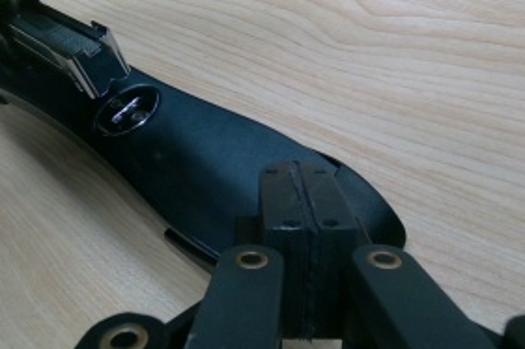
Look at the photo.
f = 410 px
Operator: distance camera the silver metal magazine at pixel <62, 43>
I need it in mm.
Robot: ~141 mm
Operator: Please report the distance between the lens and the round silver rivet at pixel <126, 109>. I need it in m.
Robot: ~0.155 m
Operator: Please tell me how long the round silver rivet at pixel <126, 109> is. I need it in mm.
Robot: ~26 mm
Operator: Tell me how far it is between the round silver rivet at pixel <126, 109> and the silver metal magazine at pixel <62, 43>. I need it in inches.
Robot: ~1.2 in
